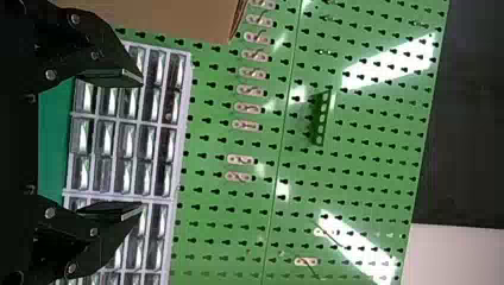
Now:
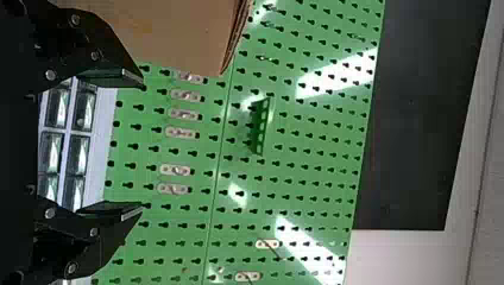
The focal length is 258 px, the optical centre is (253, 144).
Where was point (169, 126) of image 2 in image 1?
[235, 119]
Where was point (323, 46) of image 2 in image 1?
[383, 36]
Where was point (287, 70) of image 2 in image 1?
[345, 62]
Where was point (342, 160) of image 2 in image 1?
[402, 152]
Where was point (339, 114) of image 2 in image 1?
[399, 105]
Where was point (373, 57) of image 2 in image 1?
[438, 44]
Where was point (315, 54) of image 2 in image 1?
[374, 44]
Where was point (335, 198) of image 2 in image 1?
[394, 190]
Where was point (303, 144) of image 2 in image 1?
[362, 135]
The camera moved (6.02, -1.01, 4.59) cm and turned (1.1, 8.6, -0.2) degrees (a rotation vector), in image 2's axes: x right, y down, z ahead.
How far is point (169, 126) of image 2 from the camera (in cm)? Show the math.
Match in image 1: (235, 119)
Lens distortion: small
Corrected for the turn = (235, 119) rotated by (-1.1, -8.6, 0.2) degrees = (196, 123)
Parallax in x = 196 − 169 = 27 px
Pixels from centre = 196 − 253 = -57 px
Depth = (focal length × move right − pixels from centre × move ahead) ÷ parallax = (258 × 6.02 − (-57) × 4.59) ÷ 27 = (1553.16 − (-261.63)) ÷ 27 = 1814.79 ÷ 27 = 67.2 cm
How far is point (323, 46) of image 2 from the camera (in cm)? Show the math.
Match in image 1: (383, 36)
Lens distortion: small
Corrected for the turn = (383, 36) rotated by (-1.1, -8.6, 0.2) degrees = (337, 48)
Parallax in x = 337 − 323 = 14 px
Pixels from centre = 337 − 253 = 84 px
Depth = (focal length × move right − pixels from centre × move ahead) ÷ parallax = (258 × 6.02 − 84 × 4.59) ÷ 14 = (1553.16 − 385.56) ÷ 14 = 1167.6 ÷ 14 = 83.4 cm
